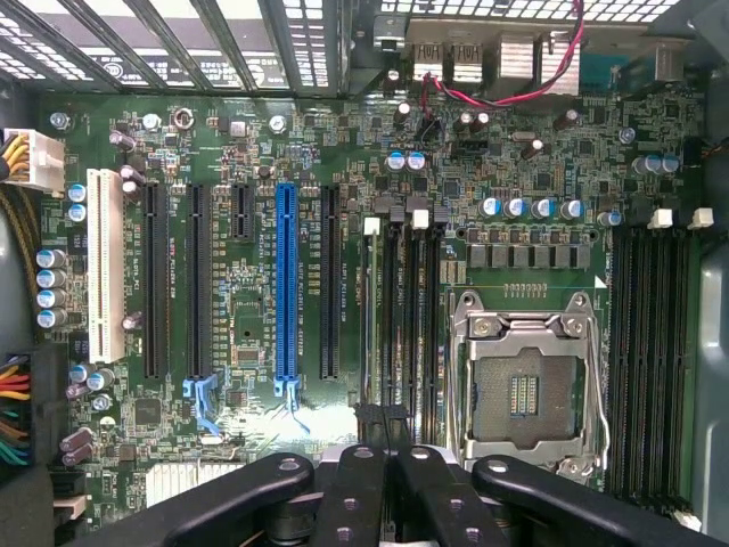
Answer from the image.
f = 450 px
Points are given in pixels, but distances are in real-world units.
<question>what is distance between the spot at (x=522, y=248) and the spot at (x=727, y=259)
Answer in a sentence.</question>
<answer>A string stretched from the spot at (x=522, y=248) to the spot at (x=727, y=259) would measure 10 cm.</answer>
<question>how far between the spot at (x=664, y=429) and the spot at (x=432, y=155)
Answer in a sentence.</question>
<answer>As the crow flies, the spot at (x=664, y=429) to the spot at (x=432, y=155) is 18 cm.</answer>
<question>How much is the distance from the spot at (x=270, y=440) to the spot at (x=648, y=157)? Answer in a sentence.</question>
<answer>A string stretched from the spot at (x=270, y=440) to the spot at (x=648, y=157) would measure 23 cm.</answer>
<question>Distance from camera to the spot at (x=236, y=128): does it exceed 30 cm?</question>
<answer>no</answer>
<question>Depth to the spot at (x=664, y=429), please. Answer in a sentence.</question>
<answer>The camera sees the spot at (x=664, y=429) at a depth of 23 cm.</answer>
<question>distance from camera to the spot at (x=270, y=440)? Answer in a sentence.</question>
<answer>From the lens, the spot at (x=270, y=440) is about 22 cm away.</answer>
